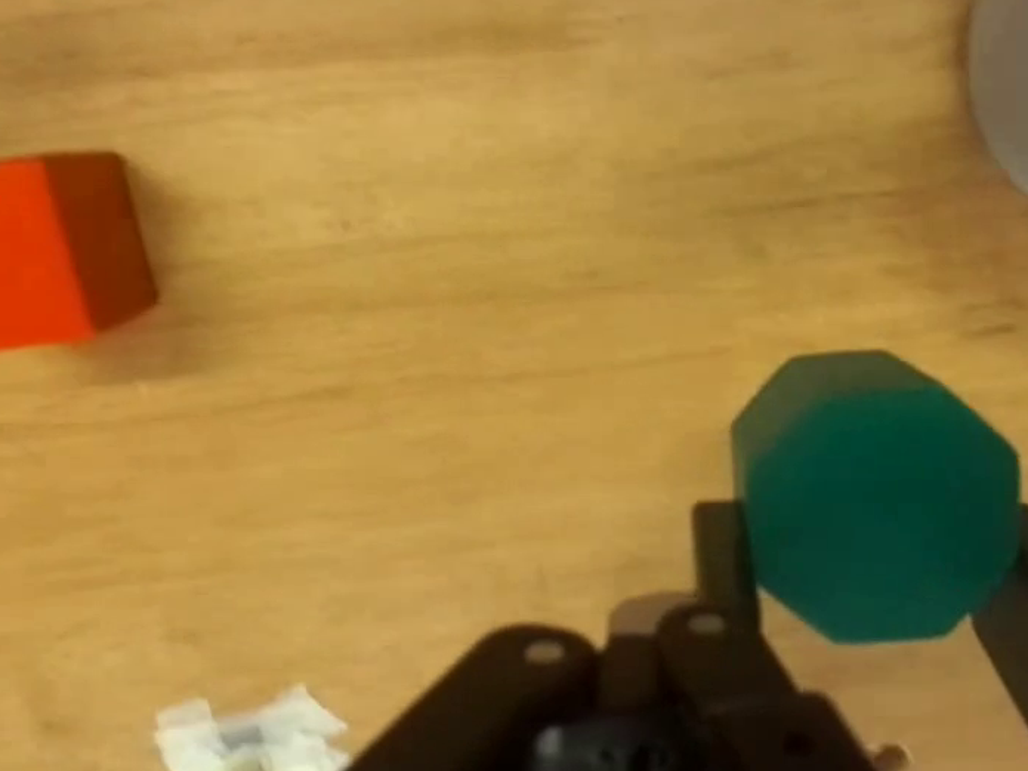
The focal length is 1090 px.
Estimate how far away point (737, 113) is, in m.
0.225
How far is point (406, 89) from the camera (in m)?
0.217
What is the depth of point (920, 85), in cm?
22.6
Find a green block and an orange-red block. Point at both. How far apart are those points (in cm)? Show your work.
Green block: pixel (874, 468), depth ≈ 14.9 cm
Orange-red block: pixel (19, 234), depth ≈ 18.7 cm
Gap in the image plane ≈ 14.5 cm
Depth gap = 18.7 - 14.9 = 3.8 cm
Distance = √(gap in the image plane² + depth gap²) = √(14.5² + 3.8²) = 15.0 cm
